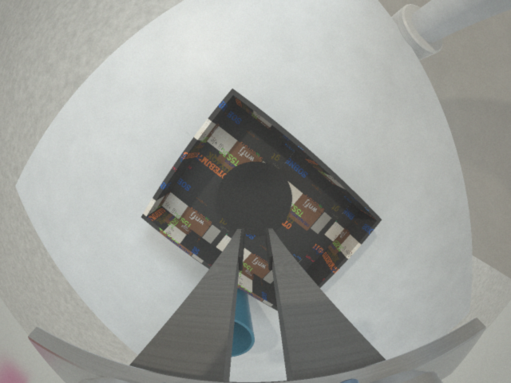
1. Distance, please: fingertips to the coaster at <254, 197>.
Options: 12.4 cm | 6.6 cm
12.4 cm
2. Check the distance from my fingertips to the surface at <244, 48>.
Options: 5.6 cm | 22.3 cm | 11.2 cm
22.3 cm
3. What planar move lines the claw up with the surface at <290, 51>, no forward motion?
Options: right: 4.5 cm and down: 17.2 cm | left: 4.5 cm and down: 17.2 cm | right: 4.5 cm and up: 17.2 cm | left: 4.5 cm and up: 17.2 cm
right: 4.5 cm and up: 17.2 cm
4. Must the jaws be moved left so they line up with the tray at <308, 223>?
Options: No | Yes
No
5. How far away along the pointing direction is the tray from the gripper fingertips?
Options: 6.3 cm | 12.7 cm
12.7 cm
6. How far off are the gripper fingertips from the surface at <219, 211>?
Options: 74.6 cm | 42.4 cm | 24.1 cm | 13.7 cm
13.7 cm
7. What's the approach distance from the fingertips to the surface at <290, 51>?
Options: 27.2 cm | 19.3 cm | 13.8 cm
13.8 cm
